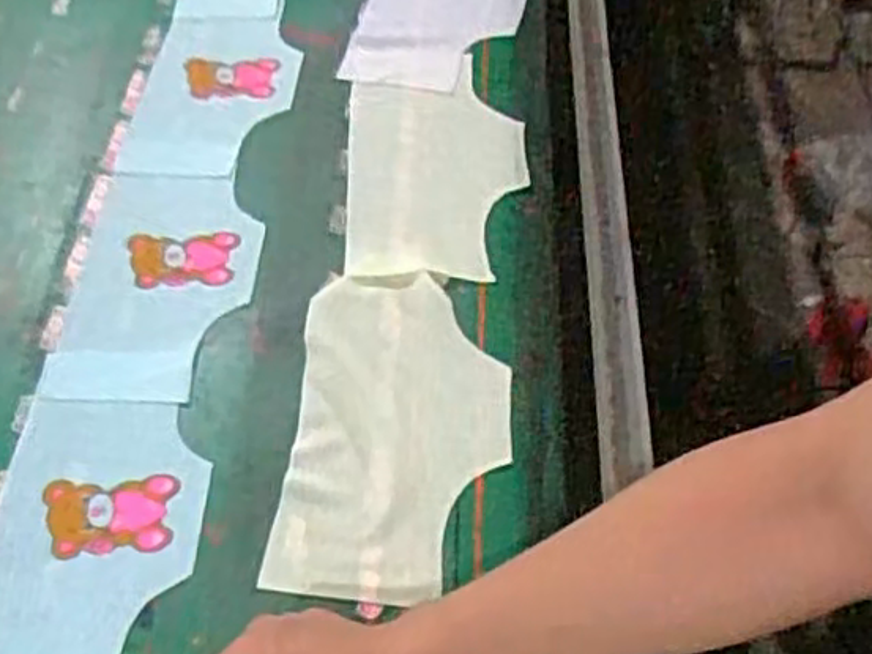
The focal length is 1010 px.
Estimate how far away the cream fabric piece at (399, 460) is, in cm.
71.4
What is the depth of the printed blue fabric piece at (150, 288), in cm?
79.6
